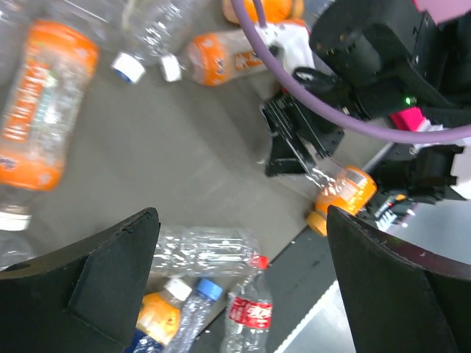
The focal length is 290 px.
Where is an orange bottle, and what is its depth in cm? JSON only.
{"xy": [352, 187], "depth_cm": 44.6}
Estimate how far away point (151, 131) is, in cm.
38.0
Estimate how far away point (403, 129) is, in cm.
55.0
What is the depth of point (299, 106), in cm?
30.5
